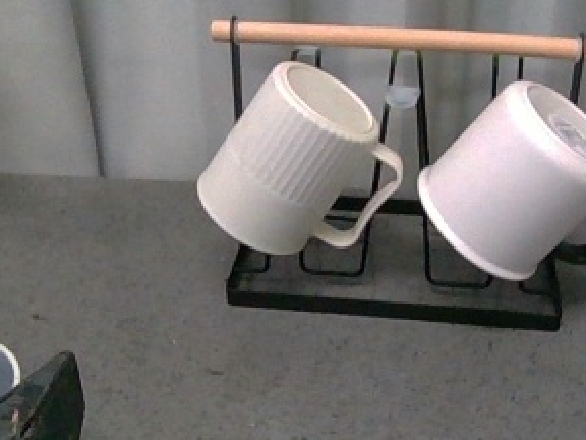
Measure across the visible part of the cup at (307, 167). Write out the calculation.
Physical span ≈ 11.4 cm
Edges: (252, 246), (357, 96)
Span in the image = √((357 - 252)² + (246 - 96)²) = 183 px
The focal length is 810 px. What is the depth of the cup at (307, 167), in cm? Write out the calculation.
Distance = focal length × physical span / span in the image = 810 × 11.4 / 183 = 50.5 cm
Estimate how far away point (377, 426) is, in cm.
46.1
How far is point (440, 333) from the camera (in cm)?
53.1
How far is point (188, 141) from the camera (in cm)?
68.6
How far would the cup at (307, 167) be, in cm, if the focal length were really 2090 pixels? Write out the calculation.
Distance = focal length × physical span / span in the image = 2090 × 11.4 / 183 = 130.2 cm
